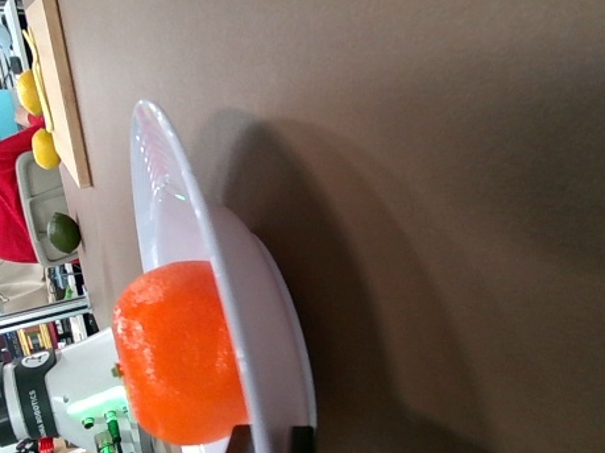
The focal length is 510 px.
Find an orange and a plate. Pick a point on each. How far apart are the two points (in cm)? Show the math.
Orange: pixel (169, 324), depth ≈ 18.5 cm
Plate: pixel (181, 225), depth ≈ 25.6 cm
Gap across the image ≈ 4.4 cm
Depth gap = 25.6 - 18.5 = 7.1 cm
Total distance = sqrt(gap across the image^2 + depth gap^2) = sqrt(4.4^2 + 7.1^2) = 8.4 cm
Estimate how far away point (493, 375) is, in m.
0.116
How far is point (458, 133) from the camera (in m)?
0.109
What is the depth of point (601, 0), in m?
0.078
